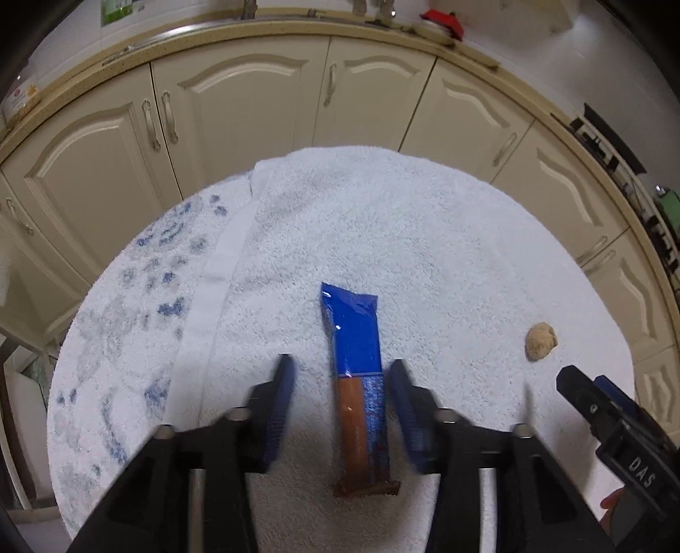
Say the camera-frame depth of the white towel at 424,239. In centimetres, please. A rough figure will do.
Roughly 20 centimetres.
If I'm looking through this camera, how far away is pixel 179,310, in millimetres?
Roughly 145 millimetres.
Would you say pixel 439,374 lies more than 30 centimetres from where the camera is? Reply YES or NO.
NO.
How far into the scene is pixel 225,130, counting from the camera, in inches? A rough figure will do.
Roughly 20 inches.
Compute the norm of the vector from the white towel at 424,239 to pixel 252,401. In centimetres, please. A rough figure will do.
Roughly 17 centimetres.
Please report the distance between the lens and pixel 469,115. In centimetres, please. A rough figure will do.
Roughly 63 centimetres.
